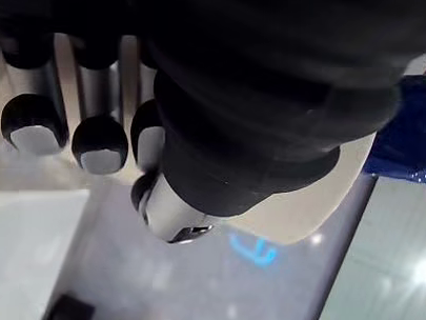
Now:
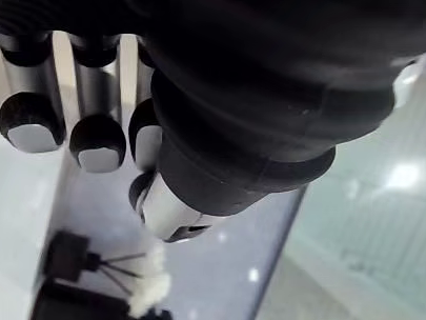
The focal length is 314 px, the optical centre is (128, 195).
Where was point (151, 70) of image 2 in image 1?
on the gripper
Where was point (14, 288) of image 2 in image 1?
out of view
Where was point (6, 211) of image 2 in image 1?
[13, 268]
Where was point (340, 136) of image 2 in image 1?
on the gripper
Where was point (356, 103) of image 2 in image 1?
on the gripper
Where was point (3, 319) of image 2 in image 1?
out of view
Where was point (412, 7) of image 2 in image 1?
on the gripper
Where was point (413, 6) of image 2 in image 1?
on the gripper
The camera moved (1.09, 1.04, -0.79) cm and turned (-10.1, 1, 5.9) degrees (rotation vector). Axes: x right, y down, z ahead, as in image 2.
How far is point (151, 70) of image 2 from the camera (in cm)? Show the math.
Match in image 1: it moves with the camera, so can't triangulate
Estimated depth ≈ 10.4 cm
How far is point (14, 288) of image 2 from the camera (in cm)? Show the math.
Match in image 1: out of view, so can't triangulate
Estimated depth ≈ 29.8 cm
